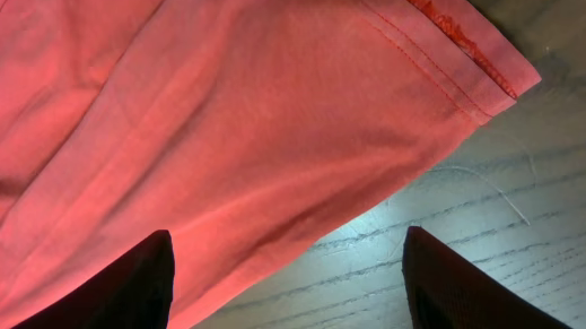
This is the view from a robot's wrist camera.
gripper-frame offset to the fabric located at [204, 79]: 4.8 cm left, 0.6 cm up, 13.3 cm forward
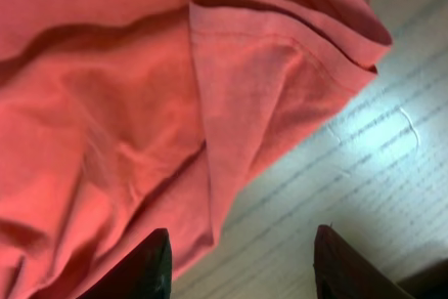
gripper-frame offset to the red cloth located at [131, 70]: 6.0 cm left, 2.7 cm up, 10.6 cm forward
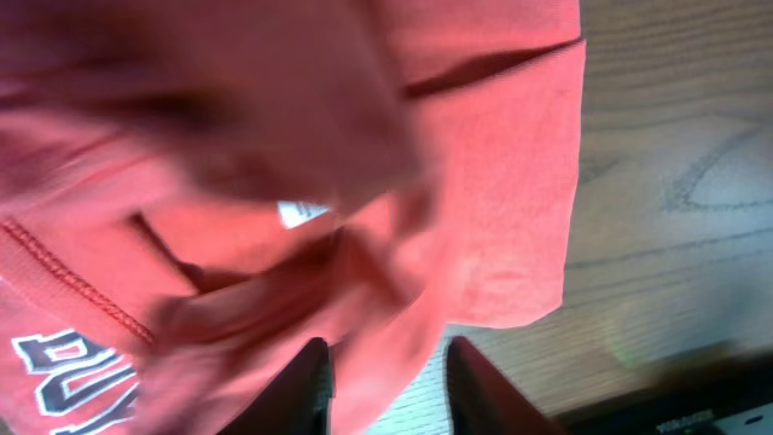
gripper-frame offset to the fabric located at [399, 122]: 0.4 cm right, 4.2 cm up, 6.5 cm forward
